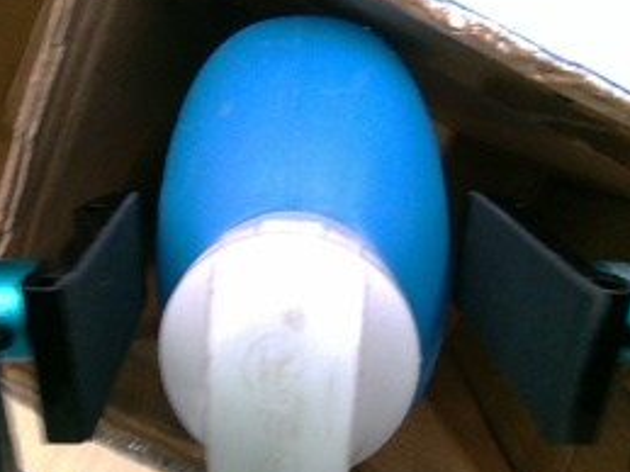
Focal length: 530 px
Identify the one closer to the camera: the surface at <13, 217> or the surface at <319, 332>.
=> The surface at <319, 332>
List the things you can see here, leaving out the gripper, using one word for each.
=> bottle, box
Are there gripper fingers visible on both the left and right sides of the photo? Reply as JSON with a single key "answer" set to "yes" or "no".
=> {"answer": "yes"}
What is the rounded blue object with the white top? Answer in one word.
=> bottle
